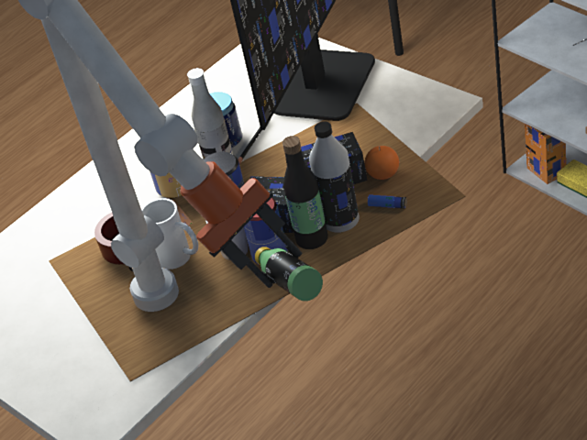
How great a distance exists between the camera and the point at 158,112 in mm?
1785

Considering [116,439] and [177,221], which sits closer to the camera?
[116,439]

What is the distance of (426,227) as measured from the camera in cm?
346.4

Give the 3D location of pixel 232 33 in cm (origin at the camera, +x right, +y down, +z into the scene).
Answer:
(-20.9, -63.8, 430.7)

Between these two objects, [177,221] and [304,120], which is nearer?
[177,221]

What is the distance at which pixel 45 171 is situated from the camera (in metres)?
3.923

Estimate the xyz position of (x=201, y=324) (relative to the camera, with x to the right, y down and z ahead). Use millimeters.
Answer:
(-160, 182, 2183)

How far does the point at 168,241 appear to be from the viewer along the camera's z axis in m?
2.250

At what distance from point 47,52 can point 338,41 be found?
104.1 cm

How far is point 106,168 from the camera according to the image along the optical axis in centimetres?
201.6

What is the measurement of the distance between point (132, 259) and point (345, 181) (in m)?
0.398

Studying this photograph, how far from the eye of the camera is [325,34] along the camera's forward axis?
4.213 meters

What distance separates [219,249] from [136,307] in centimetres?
42.7

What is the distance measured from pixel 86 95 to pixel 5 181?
208.8cm

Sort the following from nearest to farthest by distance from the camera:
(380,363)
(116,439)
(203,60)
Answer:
(116,439)
(380,363)
(203,60)

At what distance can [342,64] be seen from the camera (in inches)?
104.20

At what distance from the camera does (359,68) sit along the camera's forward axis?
262.7cm
